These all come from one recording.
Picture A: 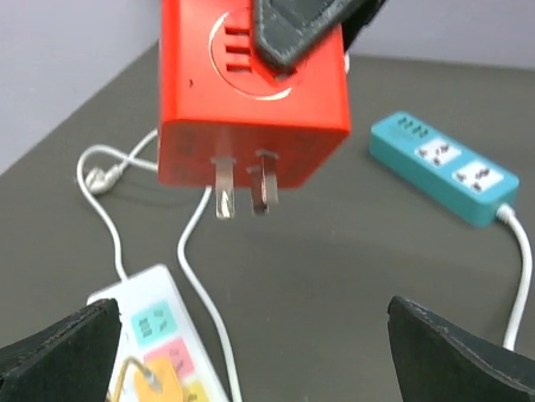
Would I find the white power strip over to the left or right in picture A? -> Left
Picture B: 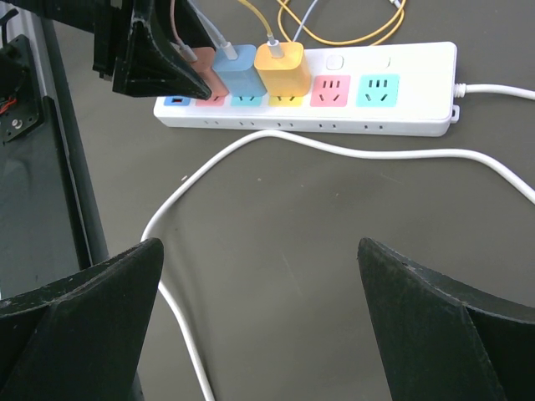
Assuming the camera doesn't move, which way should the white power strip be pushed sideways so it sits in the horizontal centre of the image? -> Left
